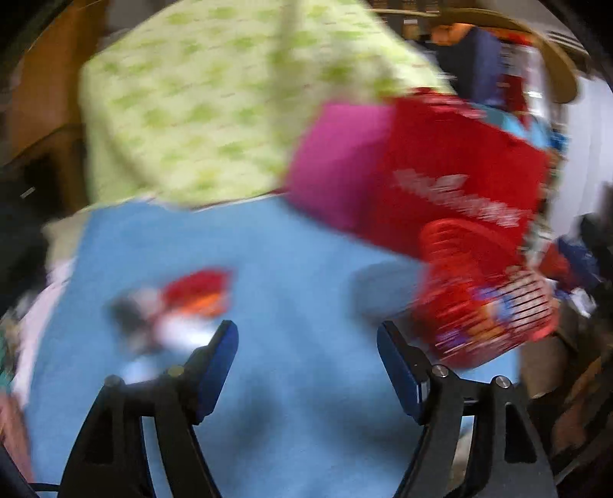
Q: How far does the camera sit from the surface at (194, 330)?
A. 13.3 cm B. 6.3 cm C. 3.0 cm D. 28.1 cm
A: D. 28.1 cm
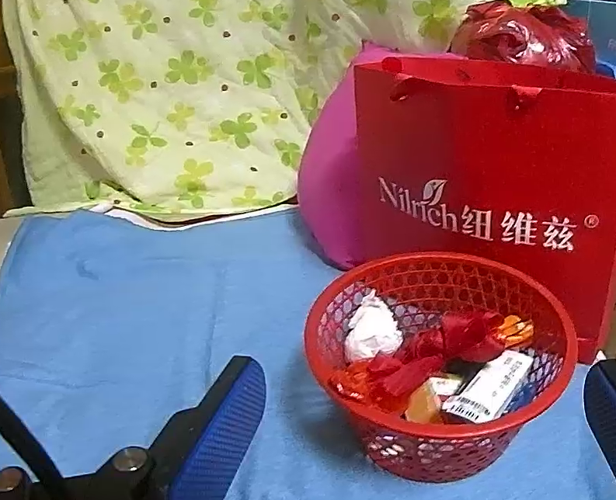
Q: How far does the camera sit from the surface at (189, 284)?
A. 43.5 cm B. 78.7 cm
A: B. 78.7 cm
